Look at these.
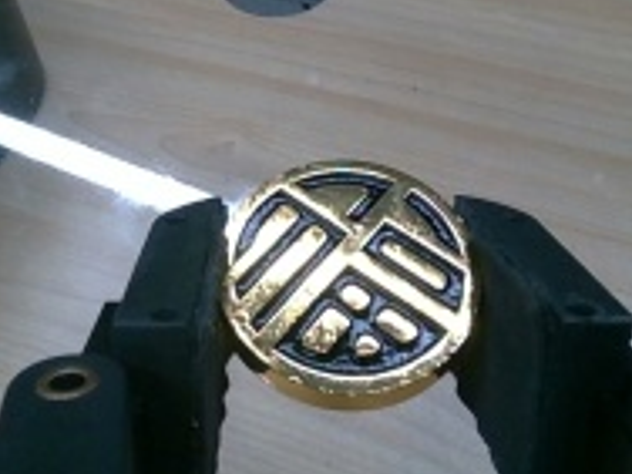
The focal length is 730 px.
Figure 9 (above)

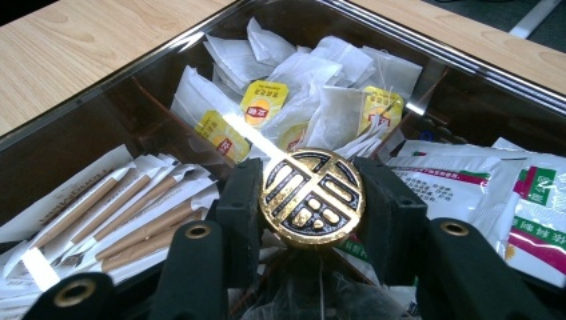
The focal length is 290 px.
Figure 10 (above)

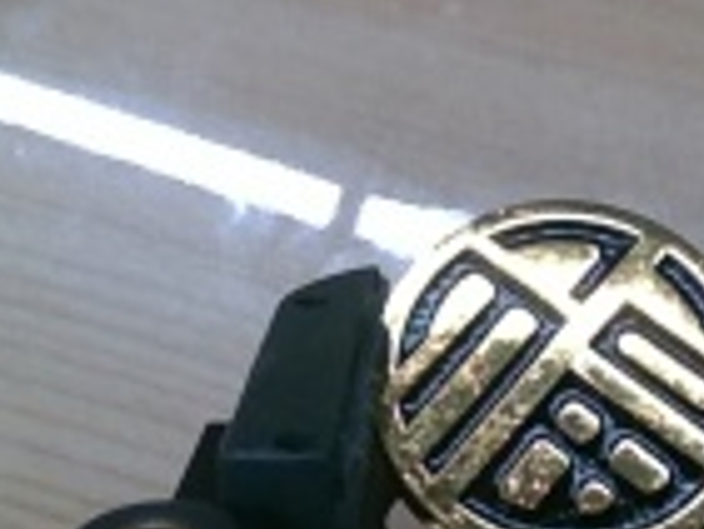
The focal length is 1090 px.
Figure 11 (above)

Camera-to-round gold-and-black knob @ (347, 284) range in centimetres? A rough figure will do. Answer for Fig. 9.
Approximately 9 cm.
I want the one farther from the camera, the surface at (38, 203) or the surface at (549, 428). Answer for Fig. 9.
Farther: the surface at (38, 203)
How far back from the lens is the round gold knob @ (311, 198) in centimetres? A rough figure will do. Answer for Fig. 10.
9 cm, roughly.
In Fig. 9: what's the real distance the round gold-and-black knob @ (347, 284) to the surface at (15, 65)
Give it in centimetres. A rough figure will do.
roughly 22 cm
